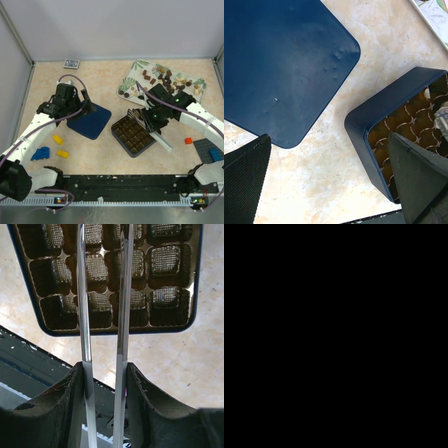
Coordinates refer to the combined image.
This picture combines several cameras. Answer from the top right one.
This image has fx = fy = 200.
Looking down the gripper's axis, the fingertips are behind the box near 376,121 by 0.09 m.
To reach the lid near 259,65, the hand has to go left.
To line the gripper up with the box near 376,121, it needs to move 0.06 m right.
